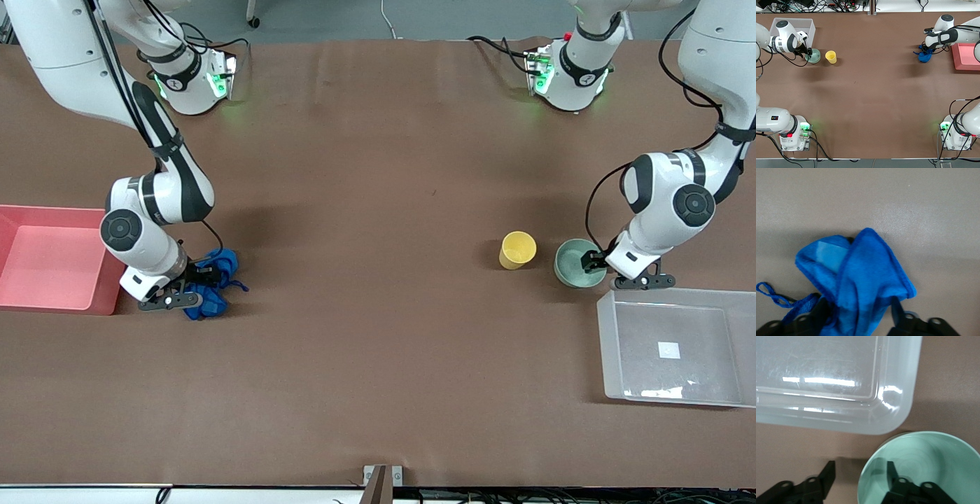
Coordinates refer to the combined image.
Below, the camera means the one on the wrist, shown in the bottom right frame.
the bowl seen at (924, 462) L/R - right
